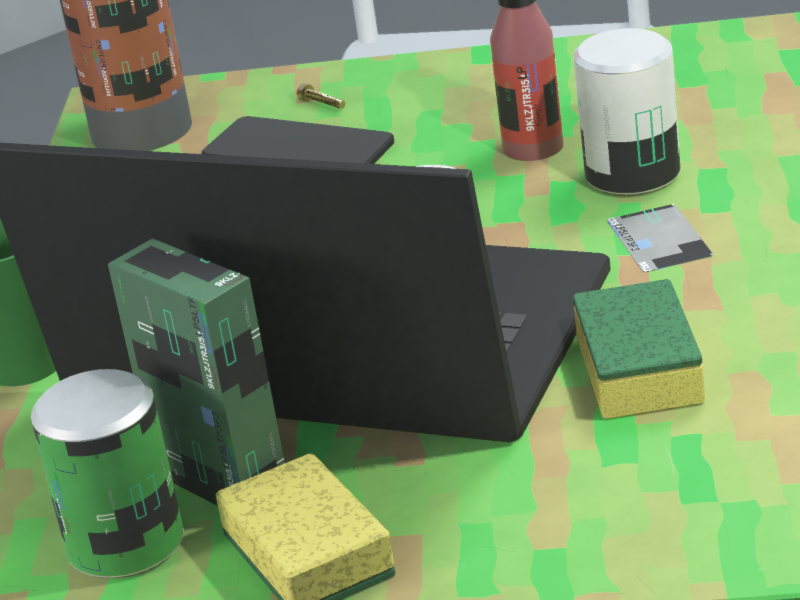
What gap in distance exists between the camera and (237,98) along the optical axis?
1898 millimetres

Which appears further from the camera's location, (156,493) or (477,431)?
(477,431)

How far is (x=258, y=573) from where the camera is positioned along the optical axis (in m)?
1.30

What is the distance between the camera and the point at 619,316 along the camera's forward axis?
1.44 metres

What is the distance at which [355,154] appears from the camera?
1.76 meters

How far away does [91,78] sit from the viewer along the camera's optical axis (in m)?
1.80

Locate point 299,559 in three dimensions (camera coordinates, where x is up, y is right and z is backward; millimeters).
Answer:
(-151, -59, -1261)

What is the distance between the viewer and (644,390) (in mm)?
1391

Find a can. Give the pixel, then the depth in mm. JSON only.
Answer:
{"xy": [627, 111], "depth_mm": 1612}

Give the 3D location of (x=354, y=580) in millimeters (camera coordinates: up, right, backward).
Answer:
(-165, -27, -1275)

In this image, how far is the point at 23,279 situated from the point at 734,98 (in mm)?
638

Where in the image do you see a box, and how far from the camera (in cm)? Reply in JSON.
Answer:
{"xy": [199, 365], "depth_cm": 130.9}

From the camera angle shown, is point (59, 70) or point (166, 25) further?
point (59, 70)

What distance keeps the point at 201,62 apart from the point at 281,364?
9.267 ft

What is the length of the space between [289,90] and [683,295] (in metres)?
0.51

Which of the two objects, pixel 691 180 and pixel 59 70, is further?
pixel 59 70

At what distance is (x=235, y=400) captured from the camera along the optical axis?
1316 mm

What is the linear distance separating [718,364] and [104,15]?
24.50 inches

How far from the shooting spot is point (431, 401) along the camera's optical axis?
1.39m
